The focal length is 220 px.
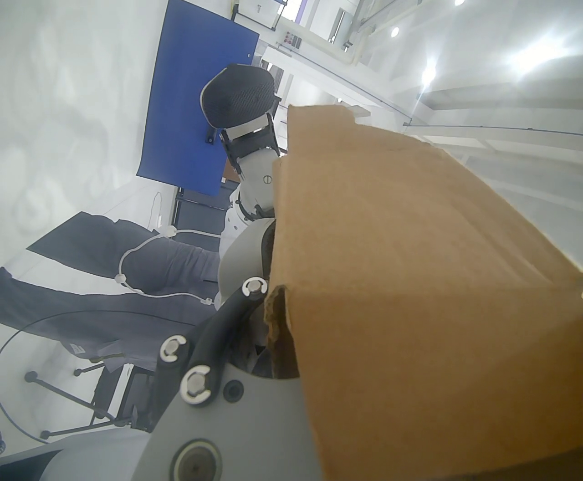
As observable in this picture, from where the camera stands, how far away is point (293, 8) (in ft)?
15.100

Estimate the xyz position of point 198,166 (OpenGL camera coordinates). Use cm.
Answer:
(-21.5, 19.0, -55.3)

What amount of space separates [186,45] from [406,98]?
20.787ft

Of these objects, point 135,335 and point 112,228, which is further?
point 112,228

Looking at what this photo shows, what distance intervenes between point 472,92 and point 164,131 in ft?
19.286

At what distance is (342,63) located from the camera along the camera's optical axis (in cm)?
495.4

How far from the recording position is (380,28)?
4.590 metres

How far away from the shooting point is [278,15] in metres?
4.230

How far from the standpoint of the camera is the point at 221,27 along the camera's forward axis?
0.441 m

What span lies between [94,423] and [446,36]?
7.254 metres

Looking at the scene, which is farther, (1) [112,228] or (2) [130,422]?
(2) [130,422]

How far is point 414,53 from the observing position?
4444mm

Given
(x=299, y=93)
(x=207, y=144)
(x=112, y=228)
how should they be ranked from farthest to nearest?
1. (x=299, y=93)
2. (x=112, y=228)
3. (x=207, y=144)

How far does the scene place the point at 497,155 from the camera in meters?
3.957

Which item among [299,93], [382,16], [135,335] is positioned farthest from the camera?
[299,93]

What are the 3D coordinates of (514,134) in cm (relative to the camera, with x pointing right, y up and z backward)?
(404.1, 184.6, -344.4)

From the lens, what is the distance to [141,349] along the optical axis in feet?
2.059

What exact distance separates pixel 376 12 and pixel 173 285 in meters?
6.883

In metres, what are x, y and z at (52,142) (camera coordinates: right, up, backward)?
(-0.235, 0.099, -0.203)

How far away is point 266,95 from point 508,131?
5538mm

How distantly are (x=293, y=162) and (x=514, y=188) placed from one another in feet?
18.483

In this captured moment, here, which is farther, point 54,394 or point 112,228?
point 54,394

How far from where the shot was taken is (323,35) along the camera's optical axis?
16.279 feet
